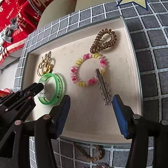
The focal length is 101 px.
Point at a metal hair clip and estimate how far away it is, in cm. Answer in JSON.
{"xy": [103, 84], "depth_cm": 16.6}
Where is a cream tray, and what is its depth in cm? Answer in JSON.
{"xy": [99, 121], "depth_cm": 15.8}
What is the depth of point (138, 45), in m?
0.17
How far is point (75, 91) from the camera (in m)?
0.19
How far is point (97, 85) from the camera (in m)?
0.18
